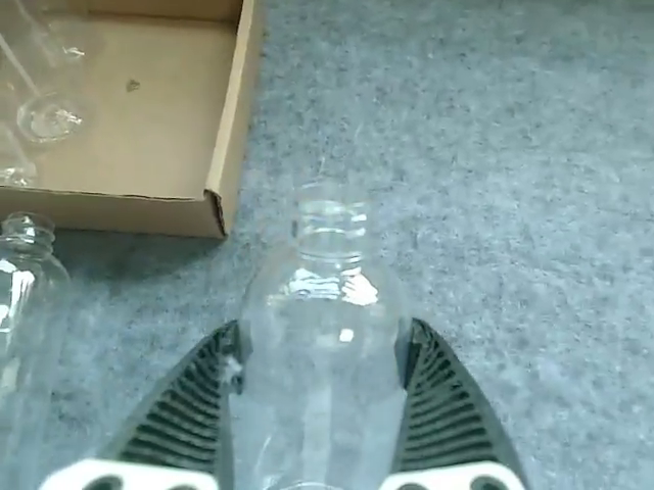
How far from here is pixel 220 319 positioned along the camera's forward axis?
0.204m

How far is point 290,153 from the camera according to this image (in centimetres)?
24.7

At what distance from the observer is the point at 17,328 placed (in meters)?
0.197

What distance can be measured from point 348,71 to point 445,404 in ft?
0.752

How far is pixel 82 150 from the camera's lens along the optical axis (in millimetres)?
239

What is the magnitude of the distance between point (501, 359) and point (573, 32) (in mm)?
232

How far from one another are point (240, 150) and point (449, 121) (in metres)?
0.119

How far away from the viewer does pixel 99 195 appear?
0.186 m

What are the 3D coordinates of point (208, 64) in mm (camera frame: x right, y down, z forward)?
(-76, -106, 270)

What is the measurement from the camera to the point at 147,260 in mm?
214

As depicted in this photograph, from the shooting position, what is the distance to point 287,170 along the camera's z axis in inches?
9.52

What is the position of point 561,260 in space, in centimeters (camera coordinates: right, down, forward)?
(10.9, 0.8, 22.7)

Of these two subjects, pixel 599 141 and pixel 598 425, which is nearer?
pixel 598 425

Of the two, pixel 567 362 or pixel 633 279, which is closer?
pixel 567 362

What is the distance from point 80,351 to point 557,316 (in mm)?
211

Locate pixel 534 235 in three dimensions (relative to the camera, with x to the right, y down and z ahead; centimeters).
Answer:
(9.9, -0.5, 23.2)

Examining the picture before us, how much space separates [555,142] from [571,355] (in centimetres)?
12.2

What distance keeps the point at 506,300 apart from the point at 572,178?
0.086m

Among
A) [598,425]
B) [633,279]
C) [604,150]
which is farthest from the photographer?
[604,150]

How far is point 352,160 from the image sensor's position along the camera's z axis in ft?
0.810

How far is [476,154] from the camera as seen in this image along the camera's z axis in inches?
9.98

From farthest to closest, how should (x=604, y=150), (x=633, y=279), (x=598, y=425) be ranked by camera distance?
1. (x=604, y=150)
2. (x=633, y=279)
3. (x=598, y=425)

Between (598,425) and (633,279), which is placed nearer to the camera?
(598,425)
